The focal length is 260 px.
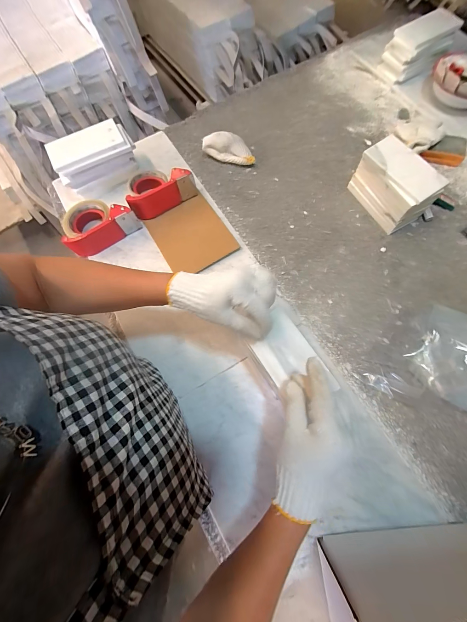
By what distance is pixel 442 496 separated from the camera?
407 millimetres

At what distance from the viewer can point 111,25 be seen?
1.07 meters

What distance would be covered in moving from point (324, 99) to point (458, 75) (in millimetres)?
290

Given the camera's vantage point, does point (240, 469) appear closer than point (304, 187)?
Yes

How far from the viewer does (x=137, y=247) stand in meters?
0.56

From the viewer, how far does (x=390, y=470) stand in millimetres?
415

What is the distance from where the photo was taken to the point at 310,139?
2.122 feet

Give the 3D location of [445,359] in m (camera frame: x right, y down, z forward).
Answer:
(0.378, 0.087, 0.458)

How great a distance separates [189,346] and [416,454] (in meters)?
0.43

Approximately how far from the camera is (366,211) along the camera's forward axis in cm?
58.0

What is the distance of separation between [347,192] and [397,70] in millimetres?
404

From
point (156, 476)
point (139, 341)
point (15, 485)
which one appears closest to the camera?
point (15, 485)

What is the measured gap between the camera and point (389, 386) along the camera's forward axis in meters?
0.45

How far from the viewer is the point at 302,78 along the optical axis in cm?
70.4

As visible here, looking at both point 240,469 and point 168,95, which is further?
point 168,95

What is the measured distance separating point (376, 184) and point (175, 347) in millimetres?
524

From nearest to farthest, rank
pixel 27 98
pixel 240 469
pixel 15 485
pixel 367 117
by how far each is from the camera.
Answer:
pixel 15 485
pixel 240 469
pixel 367 117
pixel 27 98

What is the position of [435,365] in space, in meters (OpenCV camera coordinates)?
(0.359, 0.098, 0.456)

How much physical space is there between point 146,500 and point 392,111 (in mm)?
949

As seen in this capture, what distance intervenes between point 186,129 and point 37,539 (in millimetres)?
809

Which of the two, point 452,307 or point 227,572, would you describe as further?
point 452,307

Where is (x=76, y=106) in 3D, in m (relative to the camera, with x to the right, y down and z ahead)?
(-0.754, -0.981, 1.229)

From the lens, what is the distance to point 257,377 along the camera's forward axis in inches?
18.28
